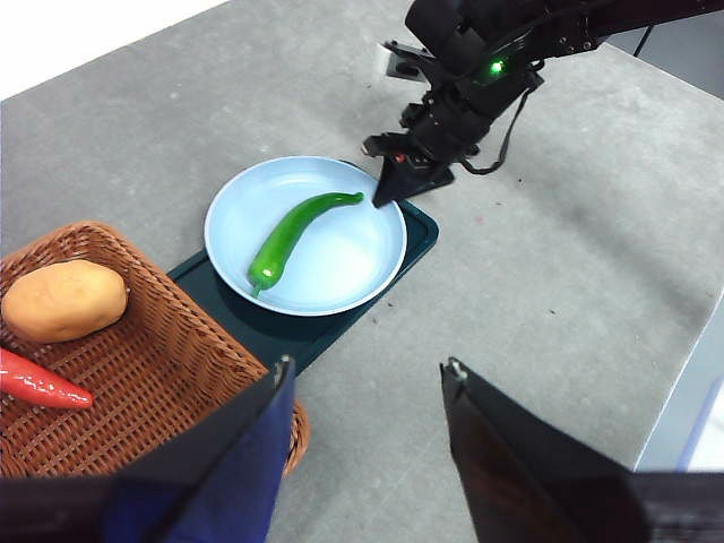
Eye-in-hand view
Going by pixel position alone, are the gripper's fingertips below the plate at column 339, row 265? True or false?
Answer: true
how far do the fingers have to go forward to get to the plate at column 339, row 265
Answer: 381 millimeters
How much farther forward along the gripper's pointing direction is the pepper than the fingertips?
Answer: 390 millimeters
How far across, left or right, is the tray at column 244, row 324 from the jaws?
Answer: 117 millimeters to the left
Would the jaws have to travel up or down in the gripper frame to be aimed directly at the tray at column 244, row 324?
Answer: down
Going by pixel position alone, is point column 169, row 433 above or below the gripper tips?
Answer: below
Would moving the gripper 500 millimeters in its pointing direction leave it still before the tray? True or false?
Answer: false
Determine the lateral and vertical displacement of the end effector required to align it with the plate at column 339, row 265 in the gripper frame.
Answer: 32 millimeters to the left and 106 millimeters down
